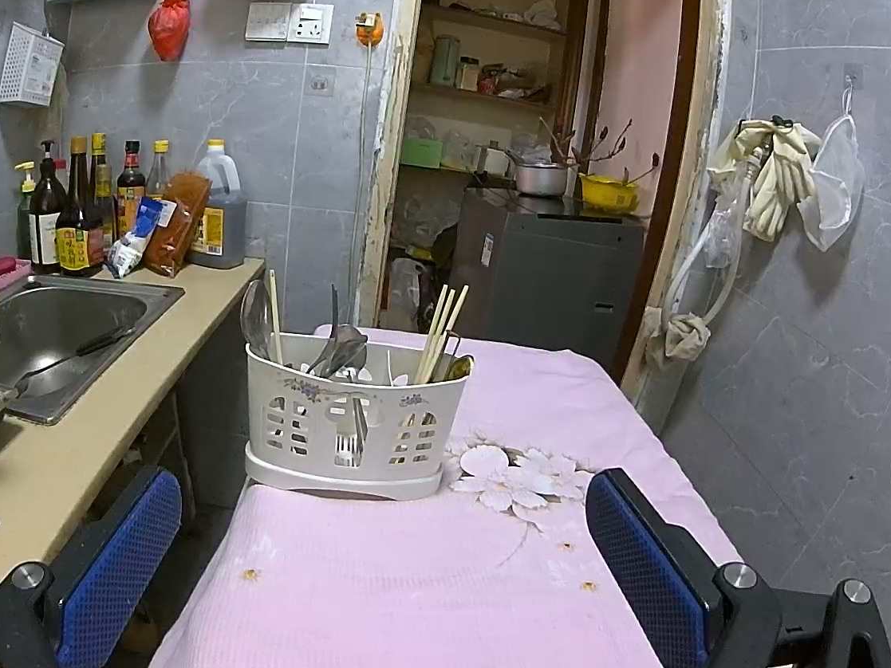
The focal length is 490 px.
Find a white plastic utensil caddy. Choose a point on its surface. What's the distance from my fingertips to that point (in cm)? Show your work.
Where the fingertips would meet: pixel (383, 459), depth ≈ 13.1 cm
White plastic utensil caddy: pixel (305, 443), depth ≈ 40.8 cm
Forward = object depth - fingertip depth = 40.8 - 13.1 = 27.7 cm
Right of the fingertips ≈ -6.7 cm
Down from the fingertips ≈ 6.1 cm
Distance = √(forward² + right² + down²) = √(27.7² + (-6.7)² + 6.1²) = 29.1 cm
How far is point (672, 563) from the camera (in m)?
0.069
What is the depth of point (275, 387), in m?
0.388
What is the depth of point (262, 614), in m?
0.299
